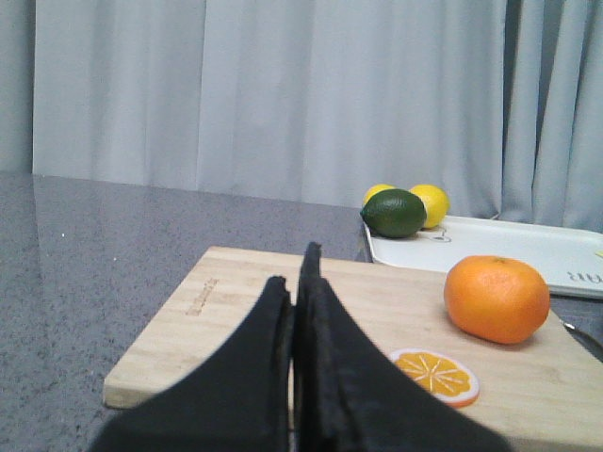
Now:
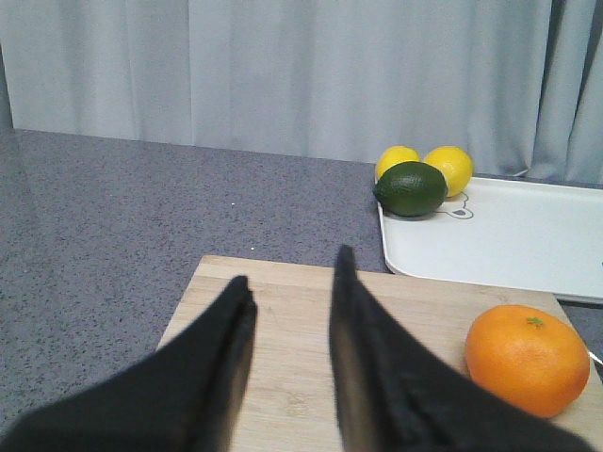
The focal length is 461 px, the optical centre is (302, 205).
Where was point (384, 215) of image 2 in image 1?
[372, 235]
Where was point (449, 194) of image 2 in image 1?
[429, 222]
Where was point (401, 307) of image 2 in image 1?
[388, 281]
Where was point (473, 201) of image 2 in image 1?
[450, 232]
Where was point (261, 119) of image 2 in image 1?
[259, 167]
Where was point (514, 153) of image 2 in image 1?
[486, 200]
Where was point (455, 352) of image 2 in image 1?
[435, 308]
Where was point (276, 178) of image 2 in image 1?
[272, 213]
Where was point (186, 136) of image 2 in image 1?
[190, 182]
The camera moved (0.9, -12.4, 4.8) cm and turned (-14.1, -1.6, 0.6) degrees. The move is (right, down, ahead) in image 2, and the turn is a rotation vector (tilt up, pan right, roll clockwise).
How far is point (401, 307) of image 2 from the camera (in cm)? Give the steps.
In image 1: (388, 281)
Lens distortion: small
Corrected for the turn = (388, 281) rotated by (14.1, 1.6, -0.6) degrees = (401, 166)
Parallax in y = 166 - 307 = -141 px
Pixels from centre = 166 - 205 = -39 px
Depth = (focal length × move down - pixels from centre × move ahead) / parallax = (461 × (-12.4) - (-39) × 4.8) / (-141) = (-5716.4 - (-187.2)) / (-141) = -5529.2 / (-141) = 39.2 cm
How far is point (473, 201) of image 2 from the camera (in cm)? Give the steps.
In image 1: (450, 232)
Lens distortion: small
Corrected for the turn = (450, 232) rotated by (14.1, 1.6, -0.6) degrees = (467, 116)
Parallax in y = 116 - 201 = -85 px
Pixels from centre = 116 - 205 = -89 px
Depth = (focal length × move down - pixels from centre × move ahead) / parallax = (461 × (-12.4) - (-89) × 4.8) / (-85) = (-5716.4 - (-427.2)) / (-85) = -5289.2 / (-85) = 62.2 cm
